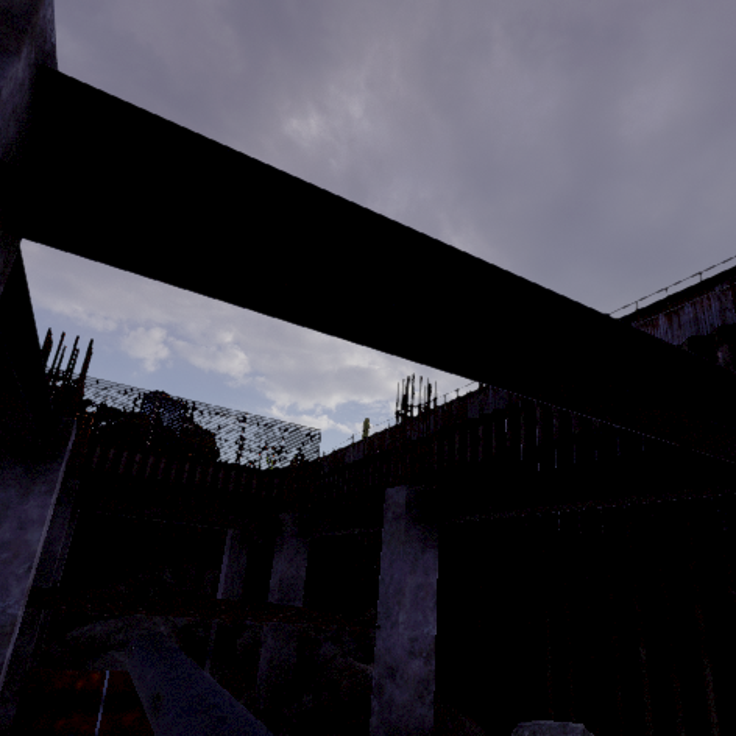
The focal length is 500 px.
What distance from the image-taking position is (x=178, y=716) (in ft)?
12.7

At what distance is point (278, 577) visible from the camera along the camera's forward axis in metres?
10.8

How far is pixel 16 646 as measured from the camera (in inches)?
322

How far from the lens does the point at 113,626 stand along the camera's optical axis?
1505 centimetres

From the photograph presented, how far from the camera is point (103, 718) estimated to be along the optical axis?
9.03m

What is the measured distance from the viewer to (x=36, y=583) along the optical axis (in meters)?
8.61

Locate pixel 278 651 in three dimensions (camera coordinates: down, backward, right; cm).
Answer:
(610, -1020, -194)

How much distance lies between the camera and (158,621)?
15530mm

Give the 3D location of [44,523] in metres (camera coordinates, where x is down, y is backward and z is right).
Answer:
(1.63, -4.98, -3.38)

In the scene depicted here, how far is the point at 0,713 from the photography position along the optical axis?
25.5 feet

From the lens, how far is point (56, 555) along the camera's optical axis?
29.2 feet

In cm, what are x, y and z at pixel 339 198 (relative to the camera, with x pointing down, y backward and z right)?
(-60, -186, -11)

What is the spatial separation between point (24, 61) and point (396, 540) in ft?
22.2
